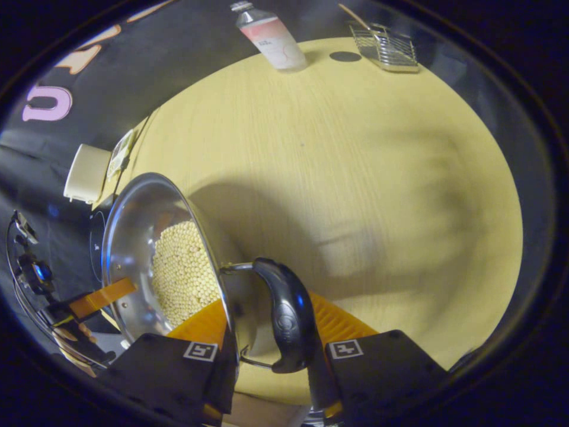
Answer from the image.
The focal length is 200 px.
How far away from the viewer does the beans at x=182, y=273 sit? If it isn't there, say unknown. 218 mm.
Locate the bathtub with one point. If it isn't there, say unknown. unknown
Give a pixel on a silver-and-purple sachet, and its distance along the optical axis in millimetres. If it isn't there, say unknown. unknown
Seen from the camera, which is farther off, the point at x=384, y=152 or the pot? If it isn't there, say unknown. The pot.
